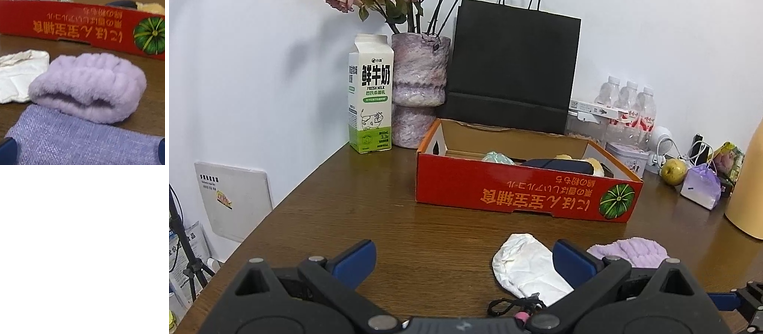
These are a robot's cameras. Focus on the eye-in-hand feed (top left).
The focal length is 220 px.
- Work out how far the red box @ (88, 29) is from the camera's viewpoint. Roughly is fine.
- 13 inches.
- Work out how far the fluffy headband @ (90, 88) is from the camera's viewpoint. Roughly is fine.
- 7 inches.
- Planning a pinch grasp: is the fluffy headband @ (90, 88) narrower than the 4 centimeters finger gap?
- No.
